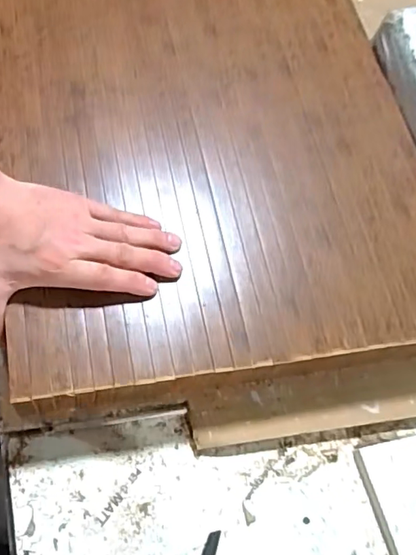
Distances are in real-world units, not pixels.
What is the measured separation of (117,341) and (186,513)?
6.08 inches

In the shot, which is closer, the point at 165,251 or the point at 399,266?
the point at 165,251

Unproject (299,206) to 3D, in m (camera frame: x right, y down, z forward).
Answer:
(0.074, -0.061, 0.482)

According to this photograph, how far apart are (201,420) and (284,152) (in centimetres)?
25.4

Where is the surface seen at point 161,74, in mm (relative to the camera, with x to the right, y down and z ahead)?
(-50, -194, 509)

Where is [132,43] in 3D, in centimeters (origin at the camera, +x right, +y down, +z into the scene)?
(-7.9, -22.9, 51.7)

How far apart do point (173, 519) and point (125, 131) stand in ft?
1.12

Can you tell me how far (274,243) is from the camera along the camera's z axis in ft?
1.51

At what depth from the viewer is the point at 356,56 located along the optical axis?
577 mm

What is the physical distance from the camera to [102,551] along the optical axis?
0.40 m

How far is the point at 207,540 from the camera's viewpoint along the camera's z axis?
16.29 inches

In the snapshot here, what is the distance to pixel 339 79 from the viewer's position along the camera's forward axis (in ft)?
1.82

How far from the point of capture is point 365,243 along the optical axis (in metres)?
0.48

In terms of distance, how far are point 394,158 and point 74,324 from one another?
333mm

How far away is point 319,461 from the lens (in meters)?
0.47

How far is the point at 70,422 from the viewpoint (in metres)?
0.42

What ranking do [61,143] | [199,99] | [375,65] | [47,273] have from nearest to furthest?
1. [47,273]
2. [61,143]
3. [199,99]
4. [375,65]

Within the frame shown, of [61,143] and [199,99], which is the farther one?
[199,99]

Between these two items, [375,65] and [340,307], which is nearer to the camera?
[340,307]

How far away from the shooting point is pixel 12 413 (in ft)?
1.35

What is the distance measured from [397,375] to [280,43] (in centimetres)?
34.6

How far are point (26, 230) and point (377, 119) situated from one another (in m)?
0.35

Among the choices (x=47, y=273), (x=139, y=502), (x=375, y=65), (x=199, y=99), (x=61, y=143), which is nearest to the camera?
(x=47, y=273)
